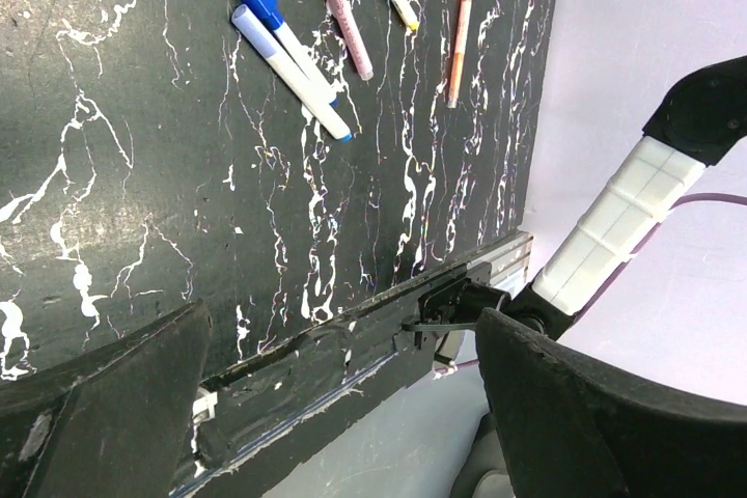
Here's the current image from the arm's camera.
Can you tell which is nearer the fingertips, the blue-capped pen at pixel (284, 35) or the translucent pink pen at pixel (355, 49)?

Closer one's the blue-capped pen.

